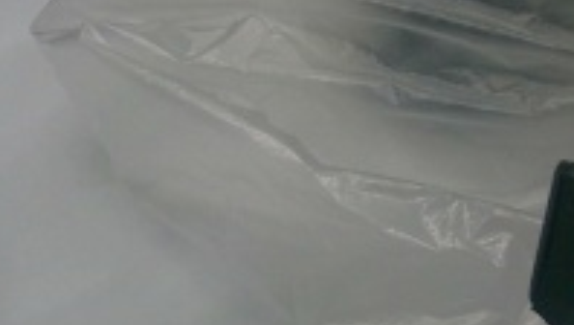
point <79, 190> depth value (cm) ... 19
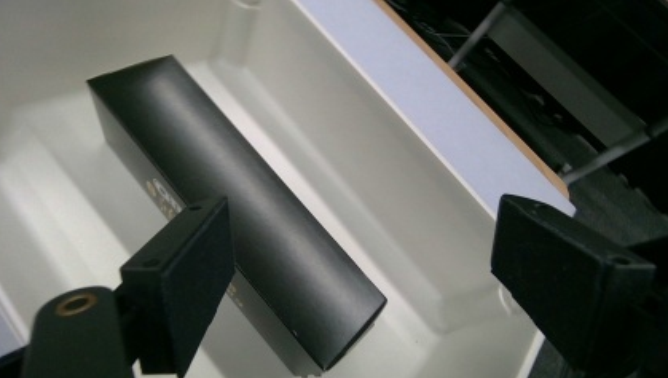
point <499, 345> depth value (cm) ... 19
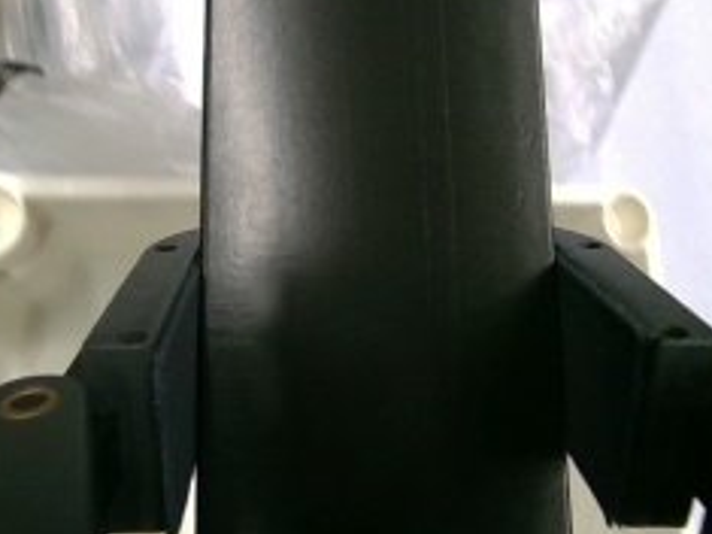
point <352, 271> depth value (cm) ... 8
